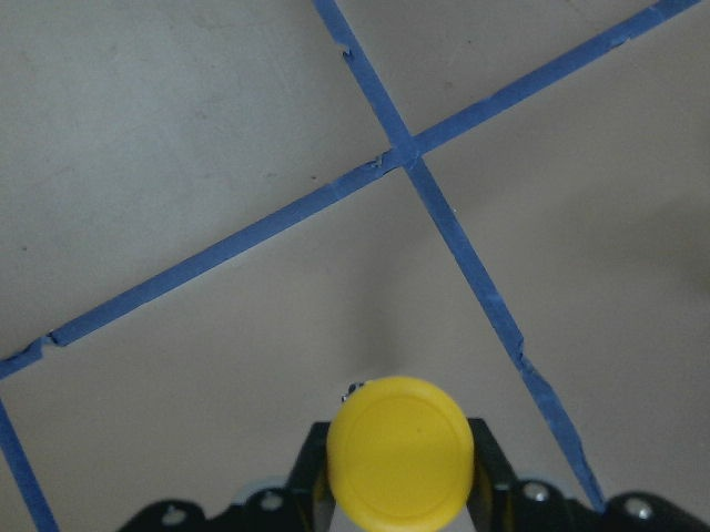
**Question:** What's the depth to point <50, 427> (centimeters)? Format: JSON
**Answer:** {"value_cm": 25.4}

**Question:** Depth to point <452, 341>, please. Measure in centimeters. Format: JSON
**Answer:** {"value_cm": 24.3}

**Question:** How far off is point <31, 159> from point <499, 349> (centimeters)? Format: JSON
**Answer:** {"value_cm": 25.4}

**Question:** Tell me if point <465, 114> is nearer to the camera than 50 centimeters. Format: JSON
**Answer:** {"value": true}

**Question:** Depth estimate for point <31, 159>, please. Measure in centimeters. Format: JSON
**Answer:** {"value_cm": 26.6}

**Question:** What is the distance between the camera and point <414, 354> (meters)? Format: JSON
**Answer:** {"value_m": 0.244}

